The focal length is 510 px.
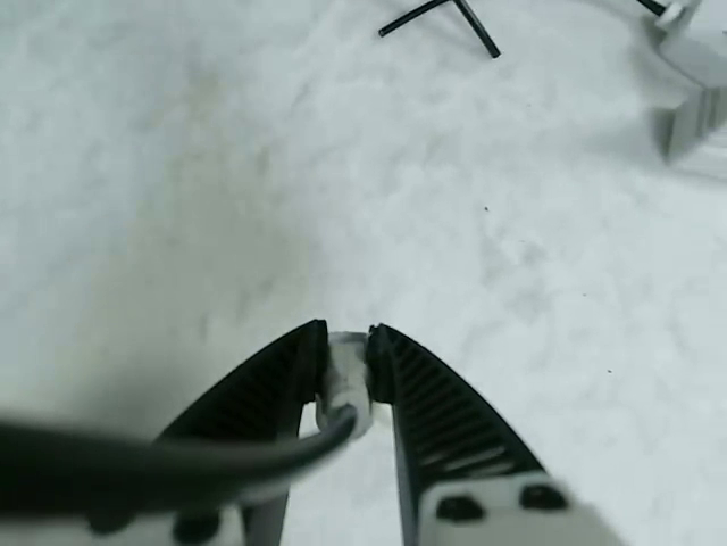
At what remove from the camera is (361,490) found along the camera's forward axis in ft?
0.609

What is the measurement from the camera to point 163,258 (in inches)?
7.84

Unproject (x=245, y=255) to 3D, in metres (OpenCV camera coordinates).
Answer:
(-0.043, -0.005, 0.201)

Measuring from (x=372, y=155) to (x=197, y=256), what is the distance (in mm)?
81

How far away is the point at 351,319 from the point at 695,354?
5.27 inches

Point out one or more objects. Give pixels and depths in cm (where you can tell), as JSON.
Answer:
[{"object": "dark plug cord", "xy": [172, 466]}, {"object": "small white plug", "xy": [343, 381], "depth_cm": 12.1}]

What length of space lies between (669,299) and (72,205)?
0.237 metres

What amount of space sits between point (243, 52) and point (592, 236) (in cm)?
16.2

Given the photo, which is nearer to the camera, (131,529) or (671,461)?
(131,529)

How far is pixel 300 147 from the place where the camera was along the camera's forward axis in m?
0.210

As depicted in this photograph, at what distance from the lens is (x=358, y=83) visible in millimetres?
217

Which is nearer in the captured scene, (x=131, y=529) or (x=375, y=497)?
(x=131, y=529)

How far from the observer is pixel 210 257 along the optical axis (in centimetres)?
20.0

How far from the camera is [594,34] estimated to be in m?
0.227

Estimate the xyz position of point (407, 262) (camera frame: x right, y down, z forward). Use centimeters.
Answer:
(2.0, -0.2, 20.3)

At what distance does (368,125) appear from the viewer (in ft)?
0.701

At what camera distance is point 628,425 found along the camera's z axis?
19.4 cm
